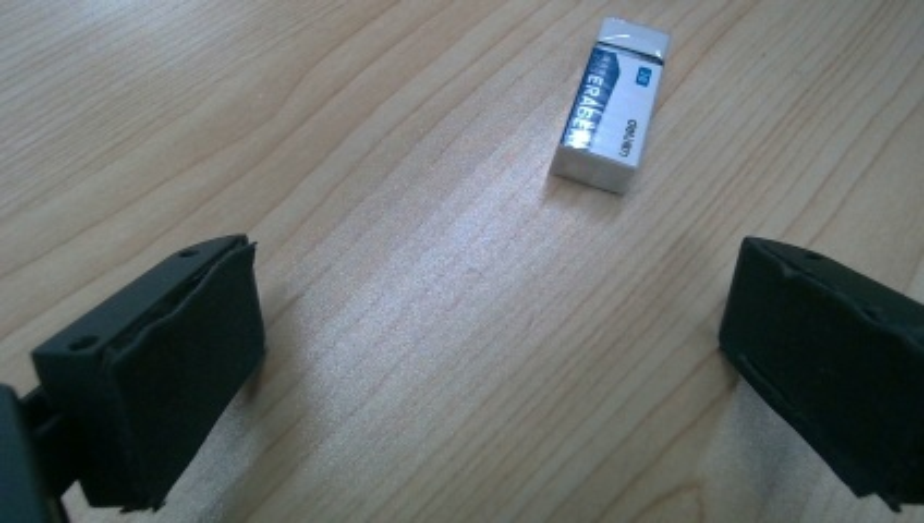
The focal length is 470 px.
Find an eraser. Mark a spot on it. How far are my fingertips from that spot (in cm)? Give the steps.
Where the fingertips would meet: at (504, 270), depth ≈ 11.2 cm
Eraser: at (611, 103), depth ≈ 10.6 cm
Forward = object depth − fingertip depth = 10.6 − 11.2 = -0.6 cm
Right of the fingertips ≈ 2.4 cm
Down from the fingertips ≈ -3.7 cm
Straight-line distance = √(forward² + right² + down²) = √((-0.6)² + 2.4² + (-3.7)²) = 4.5 cm
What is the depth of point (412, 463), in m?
0.087
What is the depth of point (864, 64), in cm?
12.7
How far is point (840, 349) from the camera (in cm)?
6.4
